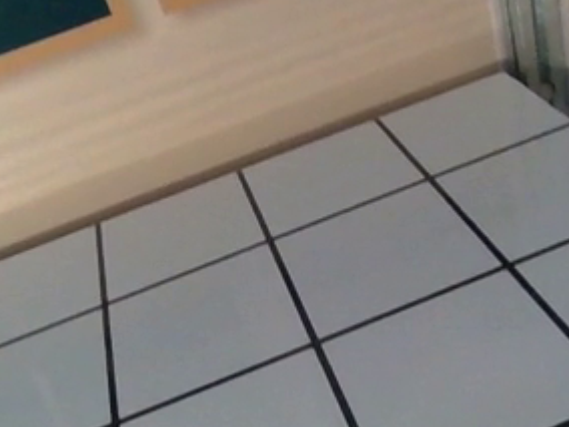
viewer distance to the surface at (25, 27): 51 cm
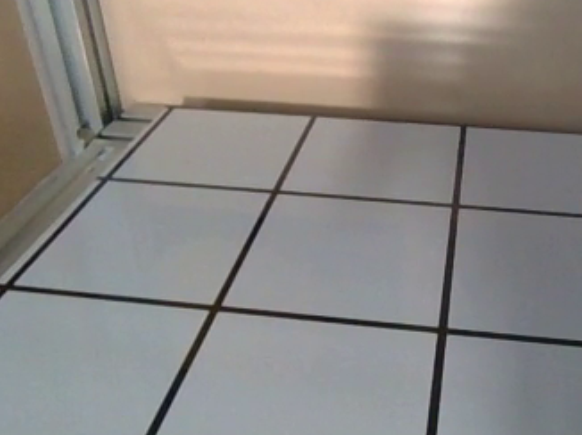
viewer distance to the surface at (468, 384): 26 cm
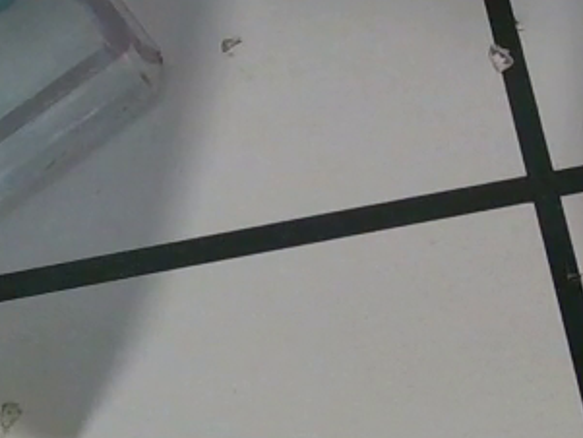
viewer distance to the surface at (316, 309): 11 cm
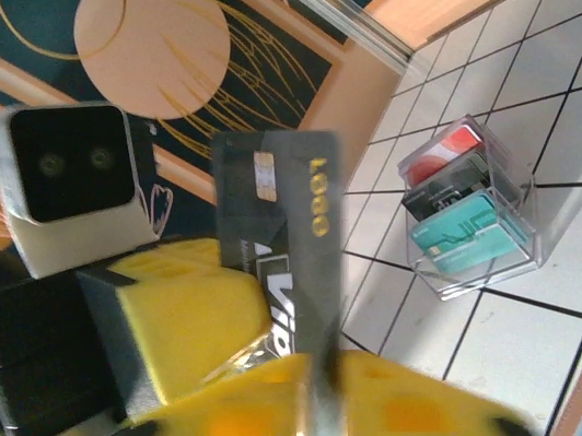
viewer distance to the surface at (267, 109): 80 cm
